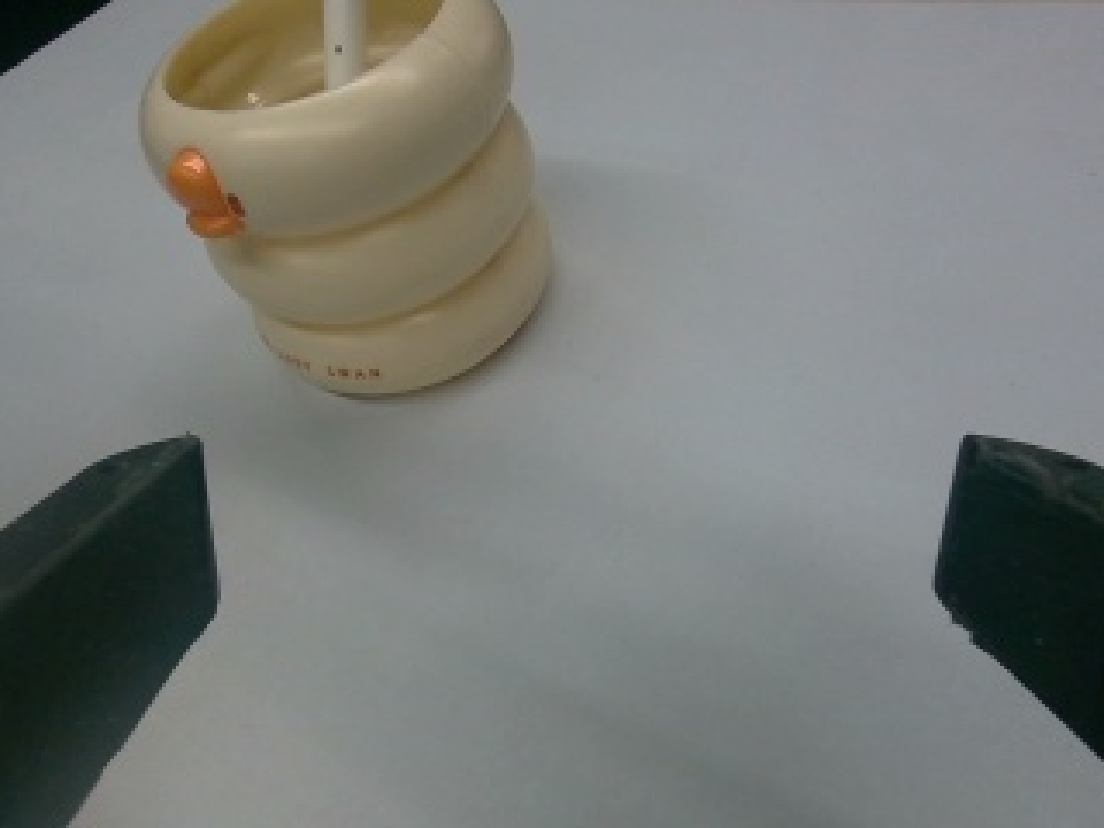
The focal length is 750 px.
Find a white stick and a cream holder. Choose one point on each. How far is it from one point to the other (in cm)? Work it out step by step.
White stick: pixel (350, 53), depth ≈ 21.0 cm
Cream holder: pixel (353, 188), depth ≈ 17.6 cm
Offset across the image ≈ 4.9 cm
Depth offset = 21.0 − 17.6 = 3.4 cm
Distance = √(offset across the image² + depth offset²) = √(4.9² + 3.4²) = 6.0 cm
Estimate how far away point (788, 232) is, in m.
0.25
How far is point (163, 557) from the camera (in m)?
0.08
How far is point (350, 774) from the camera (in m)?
0.17
